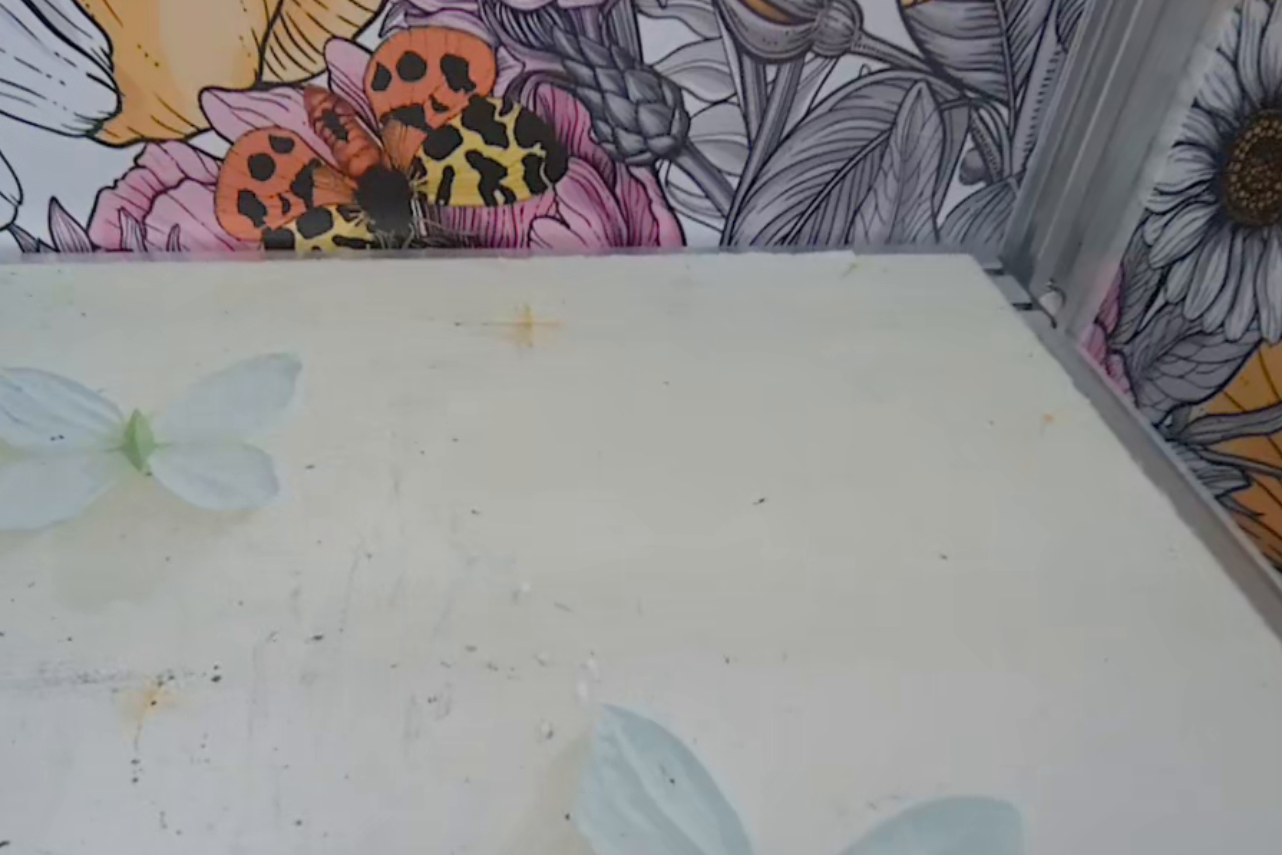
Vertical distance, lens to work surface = 19.7 cm
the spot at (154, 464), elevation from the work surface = 0.0 cm
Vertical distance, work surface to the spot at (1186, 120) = 4.8 cm
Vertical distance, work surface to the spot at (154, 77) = 4.6 cm
